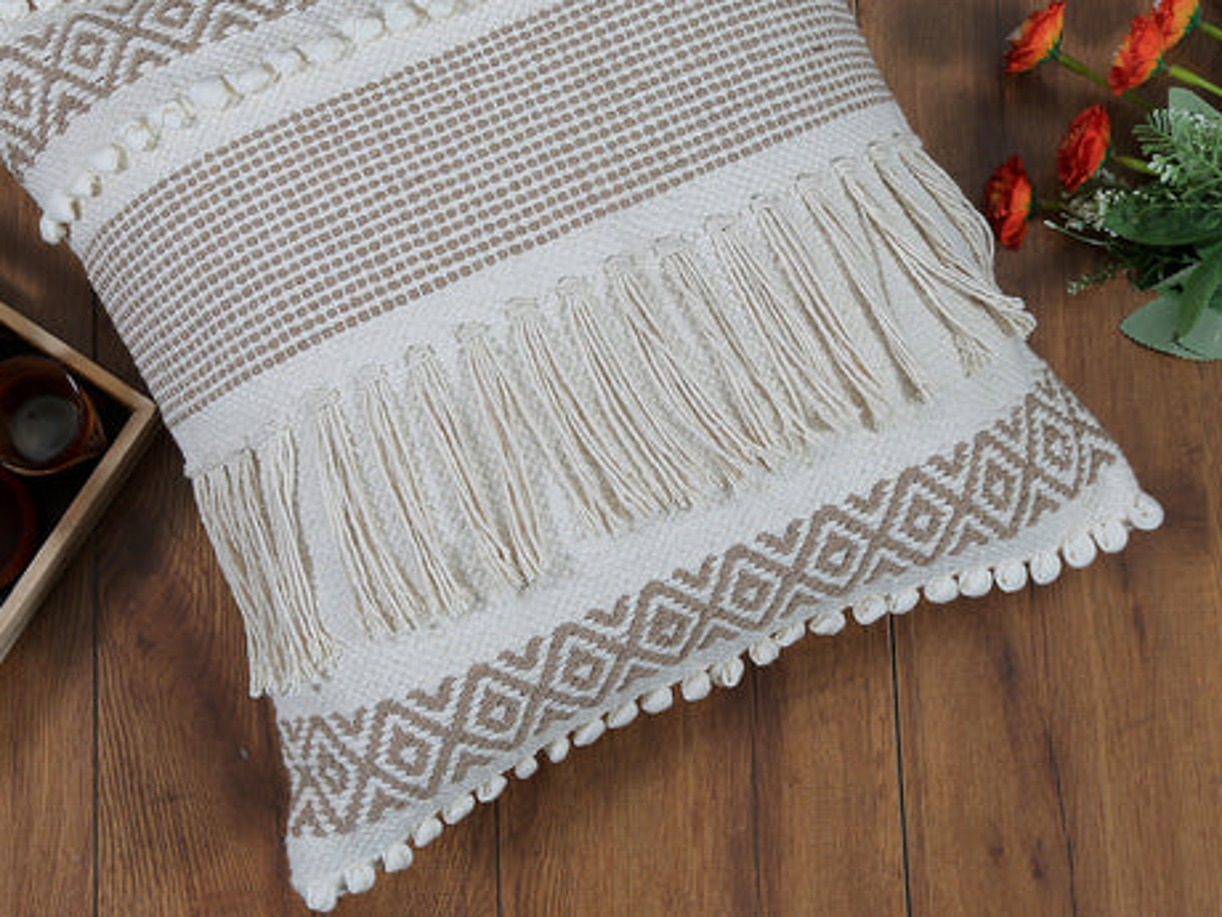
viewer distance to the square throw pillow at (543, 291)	866 mm.
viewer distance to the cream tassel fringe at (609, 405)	862 mm.
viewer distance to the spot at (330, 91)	867 mm.
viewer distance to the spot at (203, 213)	863 mm.
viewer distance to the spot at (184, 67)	874 mm.
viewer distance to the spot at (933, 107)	1107 mm.
